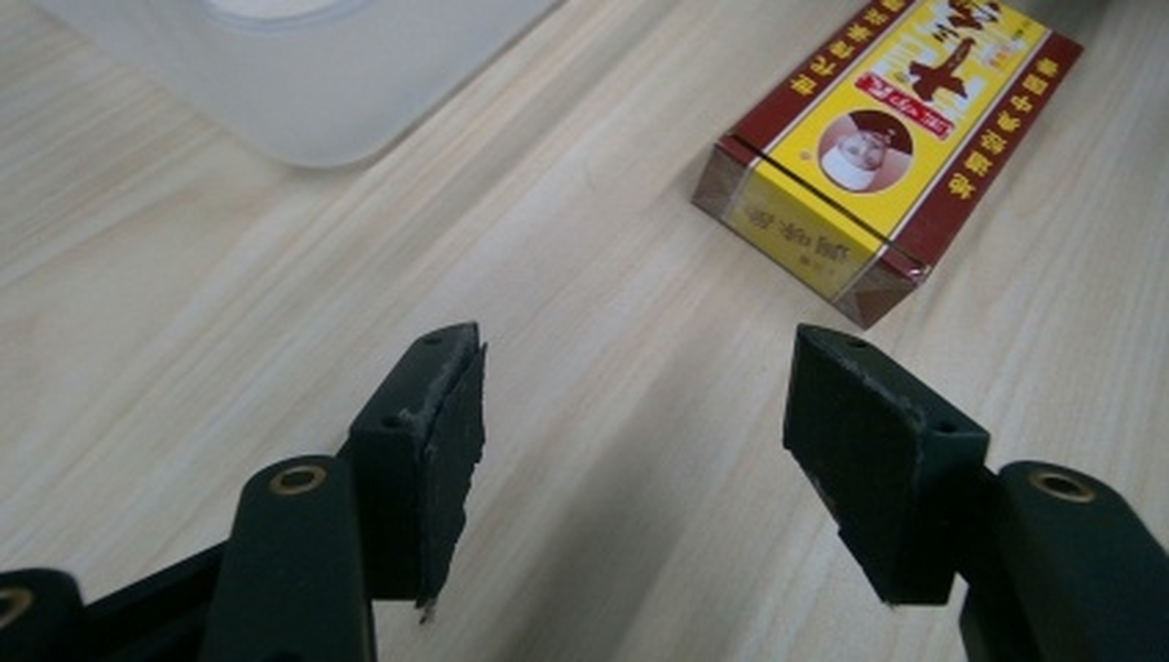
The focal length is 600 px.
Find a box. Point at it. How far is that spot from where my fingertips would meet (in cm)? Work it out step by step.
Where the fingertips would meet: at (635, 371), depth ≈ 11.4 cm
Box: at (853, 169), depth ≈ 14.9 cm
Forward = object depth - fingertip depth = 14.9 - 11.4 = 3.5 cm
Right of the fingertips ≈ 5.8 cm
Down from the fingertips ≈ -4.8 cm
Total distance = √(forward² + right² + down²) = √(3.5² + 5.8² + (-4.8)²) = 8.3 cm
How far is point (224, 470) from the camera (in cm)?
12.6
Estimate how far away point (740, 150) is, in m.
0.150
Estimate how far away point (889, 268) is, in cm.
14.1
